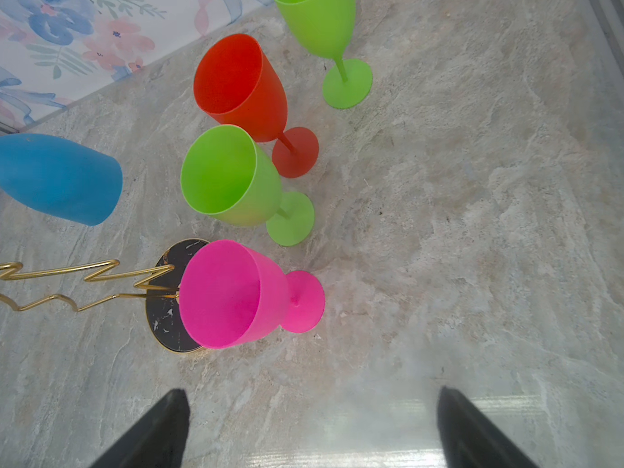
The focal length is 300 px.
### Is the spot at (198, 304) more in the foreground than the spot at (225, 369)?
Yep

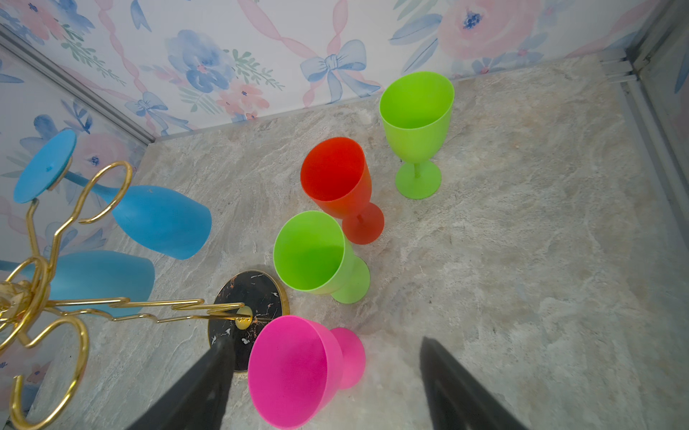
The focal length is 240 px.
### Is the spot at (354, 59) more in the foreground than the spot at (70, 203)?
Yep

